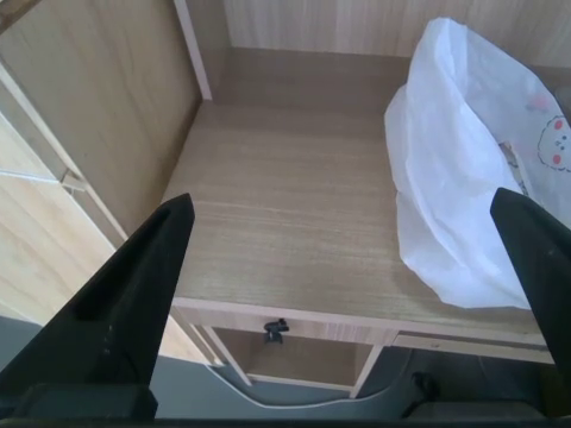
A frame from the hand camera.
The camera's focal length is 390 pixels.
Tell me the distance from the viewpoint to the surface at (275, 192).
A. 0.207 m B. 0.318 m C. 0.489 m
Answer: C. 0.489 m
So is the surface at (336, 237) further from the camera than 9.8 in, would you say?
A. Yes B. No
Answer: A. Yes
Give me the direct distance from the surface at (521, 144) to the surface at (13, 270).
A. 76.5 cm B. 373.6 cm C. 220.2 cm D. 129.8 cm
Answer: A. 76.5 cm
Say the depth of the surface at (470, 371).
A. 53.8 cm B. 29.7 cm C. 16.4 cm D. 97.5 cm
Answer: D. 97.5 cm
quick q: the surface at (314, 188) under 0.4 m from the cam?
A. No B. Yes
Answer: A. No
